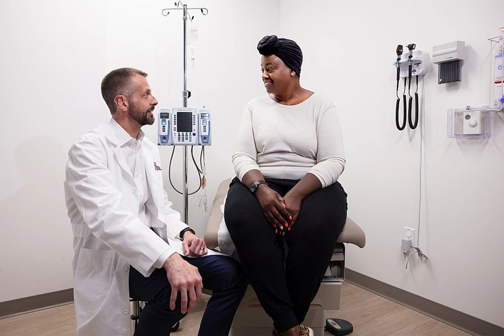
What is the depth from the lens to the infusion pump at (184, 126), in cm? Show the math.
Edges: (157, 125), (210, 125)
Real span across the line of sight: about 31.7 cm
Span in pixels = 210 - 157 = 53 px
Focal length: about 380 px
Depth = focal length * real span / span in pixels = 380 * 31.7 / 53 = 227.3 cm
